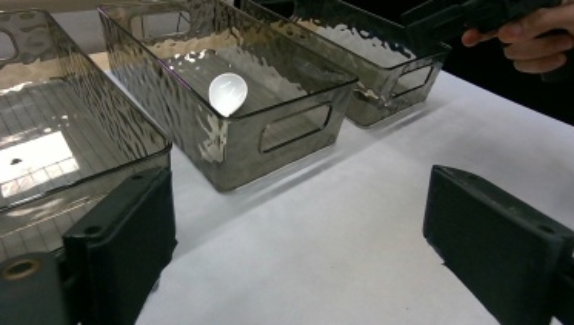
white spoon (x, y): x=228, y=93
